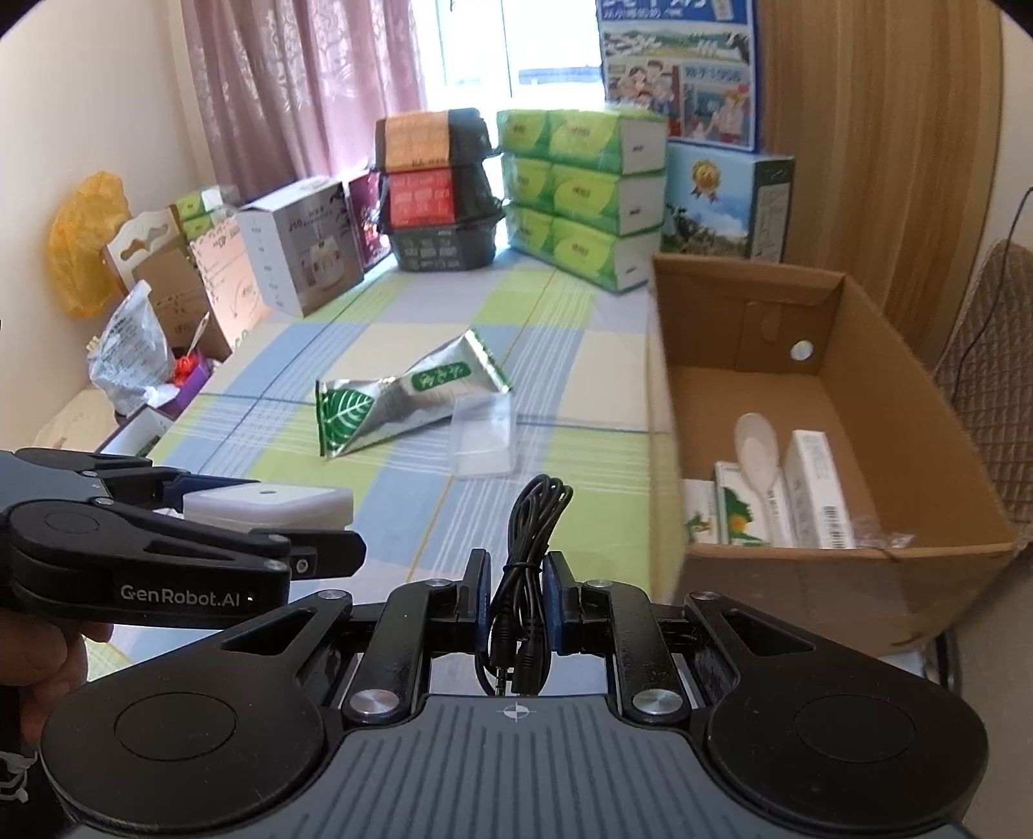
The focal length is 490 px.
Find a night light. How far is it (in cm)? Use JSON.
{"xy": [268, 504], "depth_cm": 16.6}
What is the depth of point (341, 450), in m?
0.45
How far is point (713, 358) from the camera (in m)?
0.48
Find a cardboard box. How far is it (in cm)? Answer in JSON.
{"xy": [665, 414], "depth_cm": 26.4}
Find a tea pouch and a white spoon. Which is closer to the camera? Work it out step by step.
Tea pouch: at (404, 397), depth ≈ 45.0 cm
White spoon: at (759, 452), depth ≈ 34.0 cm
Comparison: 34.0 < 45.0
Closer to the camera: white spoon
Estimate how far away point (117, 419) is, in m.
0.95
